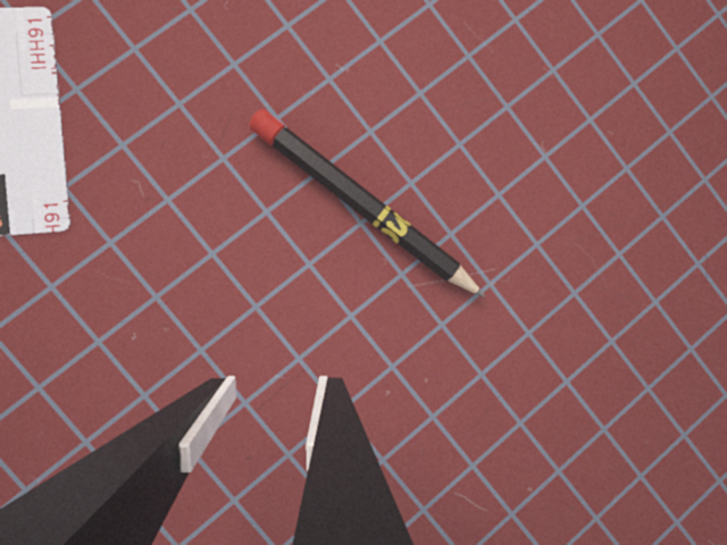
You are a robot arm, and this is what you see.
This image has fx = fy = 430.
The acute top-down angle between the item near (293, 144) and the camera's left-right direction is 37°.
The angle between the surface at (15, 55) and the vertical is 90°.
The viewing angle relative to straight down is 6°.
